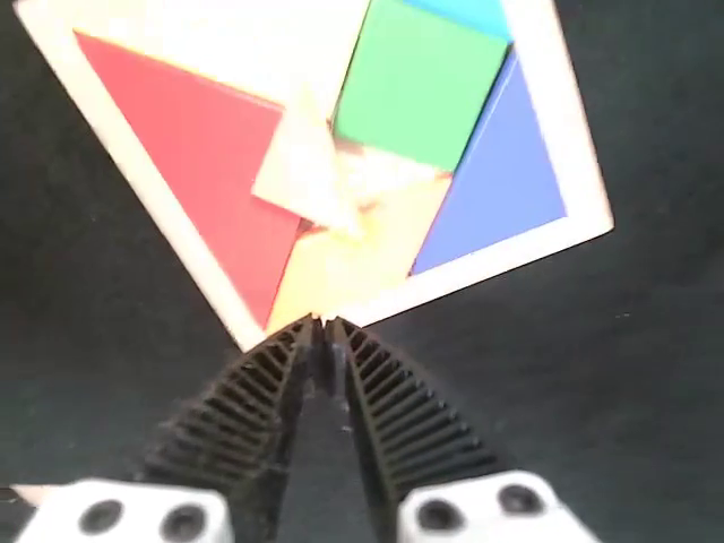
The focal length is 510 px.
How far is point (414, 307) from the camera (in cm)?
17.0
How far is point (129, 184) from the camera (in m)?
0.151
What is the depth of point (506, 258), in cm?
15.4
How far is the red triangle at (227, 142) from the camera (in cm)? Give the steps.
Actual size ≈ 3.8 cm
Edge pixels: (167, 182), (278, 110)
Apparent size = √((278 - 167)² + (182 - 110)²) = 132 px
Distance from the camera = focal length × actual size / apparent size = 510 × 3.8 / 132 = 14.7 cm
